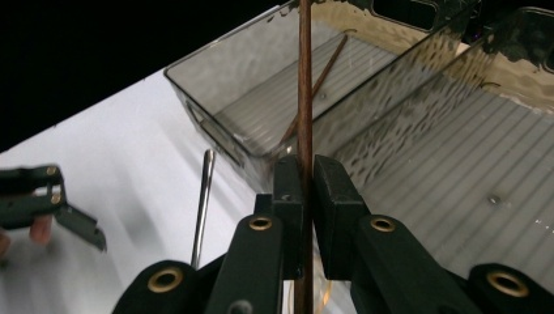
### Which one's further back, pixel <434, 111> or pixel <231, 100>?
pixel <231, 100>

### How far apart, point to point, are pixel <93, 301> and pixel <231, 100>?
230 mm

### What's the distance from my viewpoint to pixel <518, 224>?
201 mm

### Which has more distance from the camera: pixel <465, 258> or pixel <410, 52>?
pixel <410, 52>

